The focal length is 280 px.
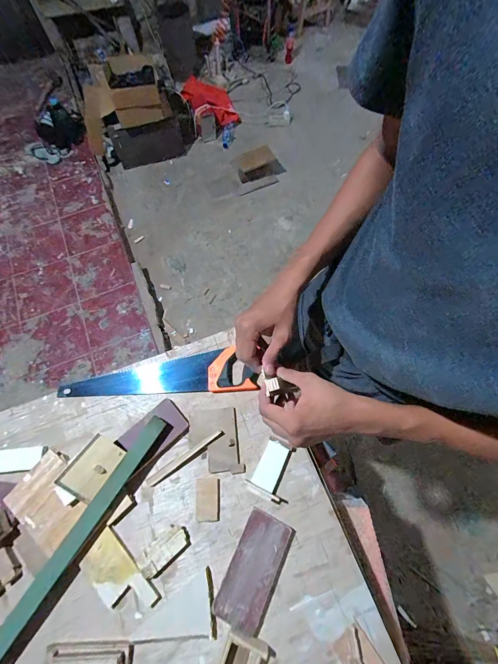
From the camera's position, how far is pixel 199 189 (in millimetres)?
1956

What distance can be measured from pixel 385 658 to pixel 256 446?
45.3 centimetres

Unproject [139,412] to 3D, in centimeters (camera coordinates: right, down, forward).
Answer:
(-27.6, 20.3, 71.0)

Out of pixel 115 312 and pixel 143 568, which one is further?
pixel 115 312

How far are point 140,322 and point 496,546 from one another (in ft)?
6.329

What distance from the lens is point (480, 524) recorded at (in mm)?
1261

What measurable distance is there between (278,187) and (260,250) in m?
0.535

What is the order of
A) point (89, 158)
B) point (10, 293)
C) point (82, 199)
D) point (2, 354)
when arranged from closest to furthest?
1. point (2, 354)
2. point (10, 293)
3. point (82, 199)
4. point (89, 158)

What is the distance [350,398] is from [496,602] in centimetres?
155.5

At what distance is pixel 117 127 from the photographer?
172.4 cm

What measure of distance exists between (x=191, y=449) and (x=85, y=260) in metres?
1.406

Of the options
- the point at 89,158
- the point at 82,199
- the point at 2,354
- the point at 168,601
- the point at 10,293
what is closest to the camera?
the point at 168,601

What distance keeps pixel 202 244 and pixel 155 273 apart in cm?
34.0

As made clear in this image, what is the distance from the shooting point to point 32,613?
21.58 inches

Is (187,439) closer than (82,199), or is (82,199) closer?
(187,439)

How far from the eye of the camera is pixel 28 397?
52.87 inches

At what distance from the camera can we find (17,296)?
1.557 meters

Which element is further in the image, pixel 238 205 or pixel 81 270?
pixel 238 205

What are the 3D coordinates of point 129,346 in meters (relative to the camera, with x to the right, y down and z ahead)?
(-0.597, 0.074, 1.411)

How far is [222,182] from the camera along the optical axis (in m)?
1.942

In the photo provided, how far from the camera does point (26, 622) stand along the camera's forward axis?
54.1 centimetres

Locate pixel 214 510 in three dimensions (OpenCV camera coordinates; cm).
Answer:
(-7.7, 39.4, 62.1)

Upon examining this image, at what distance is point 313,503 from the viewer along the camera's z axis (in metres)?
0.625
